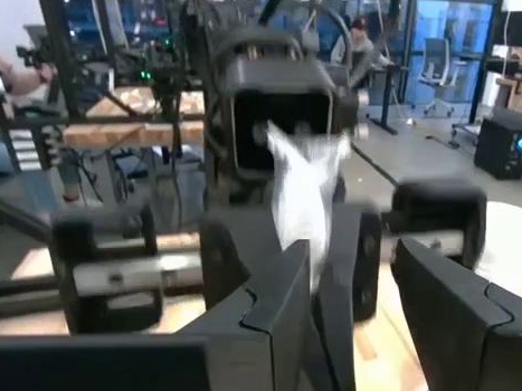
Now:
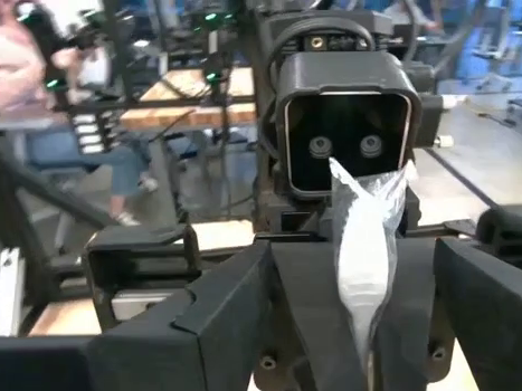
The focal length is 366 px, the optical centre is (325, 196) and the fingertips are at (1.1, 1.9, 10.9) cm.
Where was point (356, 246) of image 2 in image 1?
[293, 199]
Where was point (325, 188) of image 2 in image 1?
[267, 167]
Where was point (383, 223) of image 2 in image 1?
[319, 186]
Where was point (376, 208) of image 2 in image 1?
[309, 174]
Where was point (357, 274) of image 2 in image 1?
[299, 223]
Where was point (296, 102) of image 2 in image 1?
[238, 99]
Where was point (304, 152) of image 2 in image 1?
[248, 138]
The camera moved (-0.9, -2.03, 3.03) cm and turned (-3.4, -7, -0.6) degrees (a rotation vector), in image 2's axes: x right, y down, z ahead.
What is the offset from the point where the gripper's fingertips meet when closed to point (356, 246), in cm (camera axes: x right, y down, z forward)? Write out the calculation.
Match in image 1: (293, 199)
Lens distortion: small
Corrected for the turn = (293, 199) rotated by (3.4, 7, 0.6) degrees = (338, 177)
Disparity in y = 177 - 246 = -69 px
Pixels from centre = 177 - 196 = -19 px
Depth = (focal length × move down - pixels from centre × move ahead) / disparity = (366 × (-2.03) - (-19) × 3.03) / (-69) = (-742.98 - (-57.57)) / (-69) = -685.41 / (-69) = 9.9 cm
Right of the camera = (x - centre x) × depth / focal length = (356 - 325) × 9.9 / 366 = 0.8 cm
Down from the camera = (y - centre y) × depth / focal length = (246 - 196) × 9.9 / 366 = 1.4 cm
From the fingertips = (right, down, depth) - fingertips = (0.8, 1.4, 9.9) - (1.1, 1.9, 10.9) = (-0.3, -0.5, -1.0) cm
Between the fingers? yes
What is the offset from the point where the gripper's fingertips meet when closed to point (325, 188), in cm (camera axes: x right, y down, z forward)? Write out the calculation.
Match in image 1: (267, 167)
Lens distortion: small
Corrected for the turn = (267, 167) rotated by (3.4, 7, 0.6) degrees = (312, 145)
Disparity in y = 145 - 188 = -43 px
Pixels from centre = 145 - 196 = -51 px
Depth = (focal length × move down - pixels from centre × move ahead) / disparity = (366 × (-2.03) - (-51) × 3.03) / (-43) = (-742.98 - (-154.53)) / (-43) = -588.45 / (-43) = 13.7 cm
Right of the camera = (x - centre x) × depth / focal length = (325 - 325) × 13.7 / 366 = 0.0 cm
Down from the camera = (y - centre y) × depth / focal length = (188 - 196) × 13.7 / 366 = -0.3 cm
From the fingertips = (right, down, depth) - fingertips = (0.0, -0.3, 13.7) - (1.1, 1.9, 10.9) = (-1.1, -2.2, 2.8) cm
Between the fingers? no
